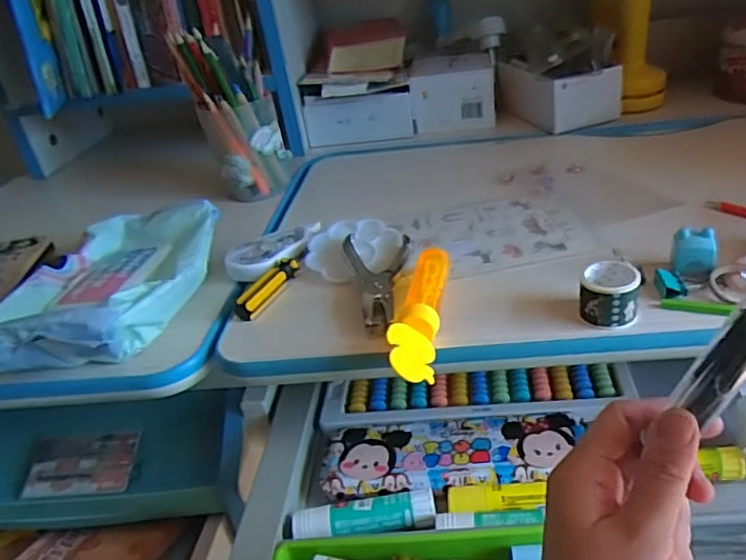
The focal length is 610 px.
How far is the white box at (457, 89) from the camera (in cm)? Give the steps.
Endpoints: (409, 93), (495, 93)
Real span ≈ 10.9 cm
Apparent span = 495 - 409 = 86 px
Distance = focal length × real span / apparent span = 610 × 10.9 / 86 = 77.3 cm
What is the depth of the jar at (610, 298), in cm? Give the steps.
Endpoints: (610, 259), (610, 328)
Real span ≈ 4.5 cm
Apparent span = 328 - 259 = 69 px
Distance = focal length × real span / apparent span = 610 × 4.5 / 69 = 39.8 cm
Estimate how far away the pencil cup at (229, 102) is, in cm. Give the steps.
Endpoints: (193, 27), (265, 197)
Real span ≈ 18.6 cm
Apparent span = √((265 - 193)² + (197 - 27)²) = 185 px
Distance = focal length × real span / apparent span = 610 × 18.6 / 185 = 61.3 cm
